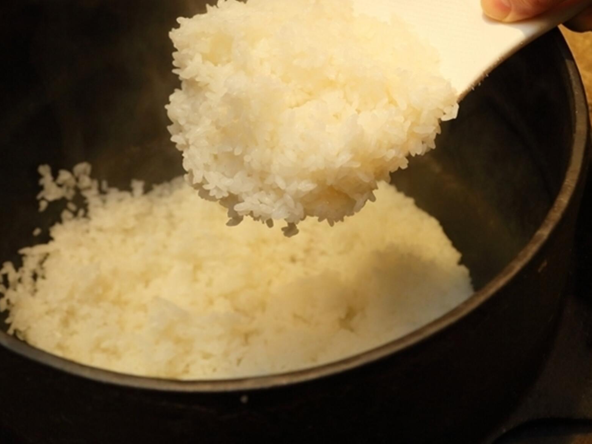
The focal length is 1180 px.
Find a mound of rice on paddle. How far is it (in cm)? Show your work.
Location: (301, 104)
Edges: (168, 111), (456, 97)
Span in the image = √((456 - 168)² + (111 - 97)²) = 288 px
Actual span ≈ 10.5 cm
Depth = focal length × actual span / span in the image = 1180 × 10.5 / 288 = 43.0 cm
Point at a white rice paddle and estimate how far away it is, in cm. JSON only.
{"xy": [464, 24], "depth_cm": 45.3}
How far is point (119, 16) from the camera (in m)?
0.552
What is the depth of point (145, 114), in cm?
59.1
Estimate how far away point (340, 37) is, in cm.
44.6
